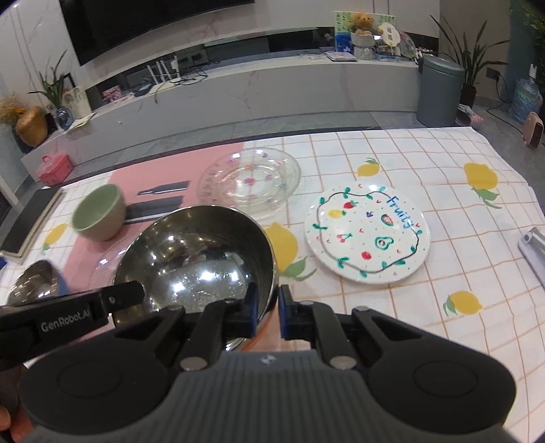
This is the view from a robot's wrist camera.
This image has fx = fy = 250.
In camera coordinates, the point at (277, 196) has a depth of 34.2 centimeters.
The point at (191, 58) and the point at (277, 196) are 146.5 centimeters apart.
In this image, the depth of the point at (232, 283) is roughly 17.8 centimeters.
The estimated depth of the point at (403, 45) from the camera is 108.5 centimeters.
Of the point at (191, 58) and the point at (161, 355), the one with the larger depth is the point at (191, 58).
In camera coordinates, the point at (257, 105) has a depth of 132.6 centimeters.
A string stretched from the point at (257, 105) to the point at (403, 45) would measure 100.6 centimeters.
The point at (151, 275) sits 17.9 centimeters from the camera.
